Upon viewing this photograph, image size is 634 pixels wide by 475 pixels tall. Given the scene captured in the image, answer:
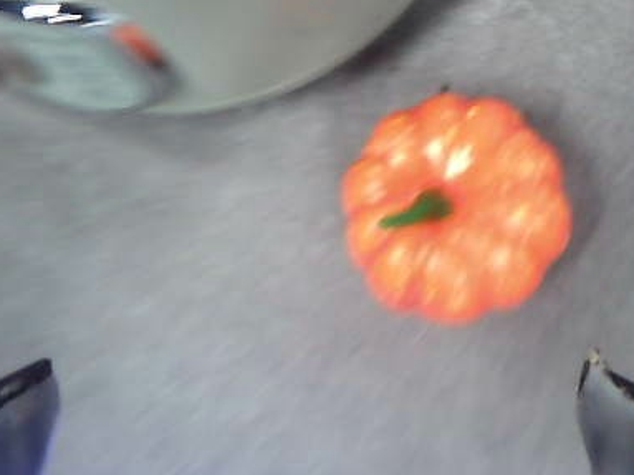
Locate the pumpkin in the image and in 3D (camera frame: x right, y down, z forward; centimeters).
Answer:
(457,206), at (4.8, -1.1, 25.6)

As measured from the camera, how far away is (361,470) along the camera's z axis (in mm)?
293

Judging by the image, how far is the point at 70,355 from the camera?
1.077 feet

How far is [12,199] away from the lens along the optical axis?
1.151ft

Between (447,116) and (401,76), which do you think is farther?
(401,76)

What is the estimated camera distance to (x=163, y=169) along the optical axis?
0.338m

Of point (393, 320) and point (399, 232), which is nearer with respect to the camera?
point (399, 232)

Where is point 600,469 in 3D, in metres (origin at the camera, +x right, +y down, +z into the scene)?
(0.039, 0.032, 0.102)

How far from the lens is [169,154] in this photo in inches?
13.35

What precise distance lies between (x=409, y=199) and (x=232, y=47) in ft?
0.267

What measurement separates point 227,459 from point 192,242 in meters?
0.093

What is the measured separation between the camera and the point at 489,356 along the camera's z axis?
29.2 cm

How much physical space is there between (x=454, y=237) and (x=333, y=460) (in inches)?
4.17

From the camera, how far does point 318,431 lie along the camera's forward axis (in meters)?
0.300

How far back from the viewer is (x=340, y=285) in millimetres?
311

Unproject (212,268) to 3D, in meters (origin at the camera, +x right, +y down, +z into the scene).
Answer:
(-0.045, 0.014, 0.323)

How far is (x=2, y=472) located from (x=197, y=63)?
194 mm

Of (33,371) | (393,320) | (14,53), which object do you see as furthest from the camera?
(393,320)
